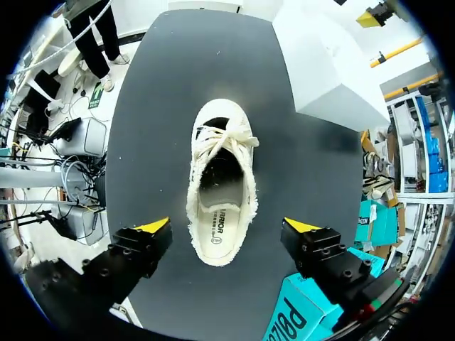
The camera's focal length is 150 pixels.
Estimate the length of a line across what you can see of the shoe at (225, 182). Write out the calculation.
Real size ≈ 7.0 cm
Edges: (189, 180), (255, 185)
Size in the image = √((255 − 189)² + (185 − 180)²) = 66 px
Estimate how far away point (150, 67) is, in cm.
23.4
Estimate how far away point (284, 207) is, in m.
0.276
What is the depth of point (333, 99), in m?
0.205
